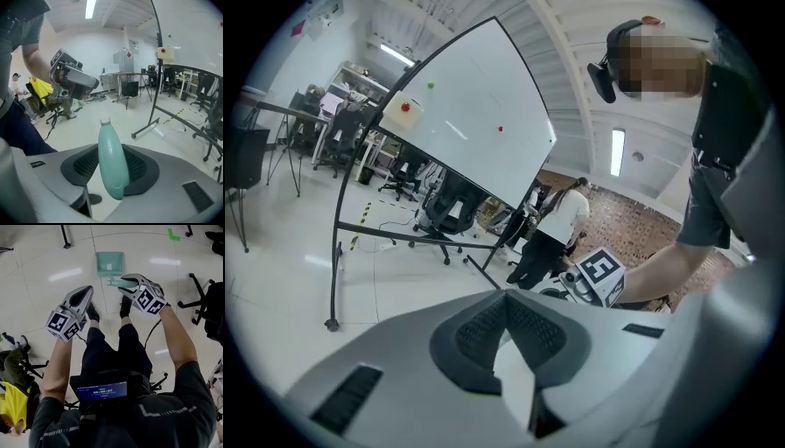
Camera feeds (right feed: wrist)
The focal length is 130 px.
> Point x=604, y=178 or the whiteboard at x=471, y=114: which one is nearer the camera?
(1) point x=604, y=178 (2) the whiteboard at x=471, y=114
2
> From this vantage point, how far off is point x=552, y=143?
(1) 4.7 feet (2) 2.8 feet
1
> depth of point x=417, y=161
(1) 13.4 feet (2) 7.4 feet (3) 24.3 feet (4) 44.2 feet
2
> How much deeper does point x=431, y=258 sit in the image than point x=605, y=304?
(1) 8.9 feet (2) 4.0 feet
2
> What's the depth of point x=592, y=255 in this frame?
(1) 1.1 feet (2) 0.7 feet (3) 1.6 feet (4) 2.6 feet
2
